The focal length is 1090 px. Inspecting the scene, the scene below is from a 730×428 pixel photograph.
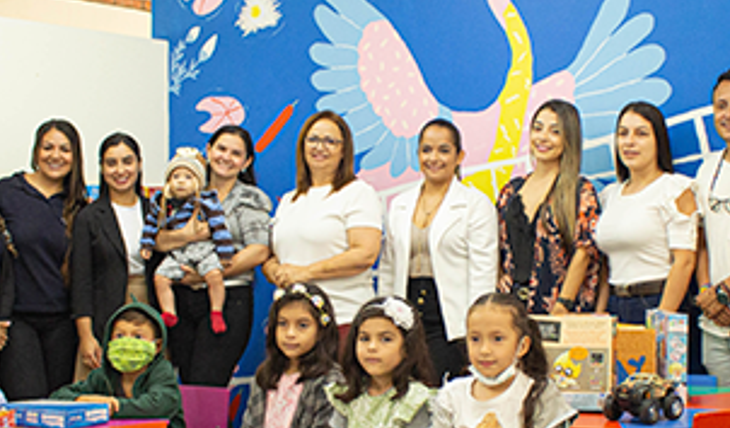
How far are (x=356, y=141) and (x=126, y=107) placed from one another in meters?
1.66

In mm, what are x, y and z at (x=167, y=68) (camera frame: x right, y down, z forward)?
(-1293, -956, 7342)

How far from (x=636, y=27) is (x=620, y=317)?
5.22 ft

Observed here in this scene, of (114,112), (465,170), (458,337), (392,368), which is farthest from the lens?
(114,112)

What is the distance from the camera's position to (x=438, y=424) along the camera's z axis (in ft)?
11.0

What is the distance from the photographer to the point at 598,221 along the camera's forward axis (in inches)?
185

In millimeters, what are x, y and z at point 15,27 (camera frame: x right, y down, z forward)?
(-2023, -1080, 6539)

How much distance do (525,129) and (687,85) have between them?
0.92m

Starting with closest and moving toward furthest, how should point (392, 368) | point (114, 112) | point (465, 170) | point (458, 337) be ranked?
1. point (392, 368)
2. point (458, 337)
3. point (465, 170)
4. point (114, 112)

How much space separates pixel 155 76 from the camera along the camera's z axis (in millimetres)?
7291

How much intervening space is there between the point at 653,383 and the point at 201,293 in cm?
234

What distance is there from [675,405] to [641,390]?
135 mm

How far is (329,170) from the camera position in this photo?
4.94 m

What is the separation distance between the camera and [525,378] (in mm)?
3350

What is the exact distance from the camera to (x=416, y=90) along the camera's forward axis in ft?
20.2

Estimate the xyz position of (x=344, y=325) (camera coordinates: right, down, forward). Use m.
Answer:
(-0.09, 0.48, 4.74)

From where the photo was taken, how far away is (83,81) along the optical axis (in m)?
6.87

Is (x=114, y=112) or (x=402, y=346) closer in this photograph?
(x=402, y=346)

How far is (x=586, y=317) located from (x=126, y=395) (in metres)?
1.74

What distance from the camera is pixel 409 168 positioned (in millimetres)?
6202

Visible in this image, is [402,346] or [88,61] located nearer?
[402,346]

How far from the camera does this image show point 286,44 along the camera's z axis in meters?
6.75

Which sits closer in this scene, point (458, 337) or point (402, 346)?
point (402, 346)
